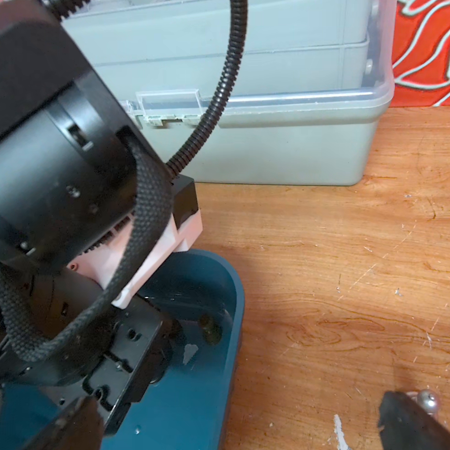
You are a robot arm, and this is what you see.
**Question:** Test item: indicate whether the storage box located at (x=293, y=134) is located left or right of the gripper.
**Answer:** Right.

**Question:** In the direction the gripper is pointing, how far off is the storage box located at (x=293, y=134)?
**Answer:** 26.3 centimeters.

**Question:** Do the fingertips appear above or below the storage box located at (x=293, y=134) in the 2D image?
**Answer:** Below.

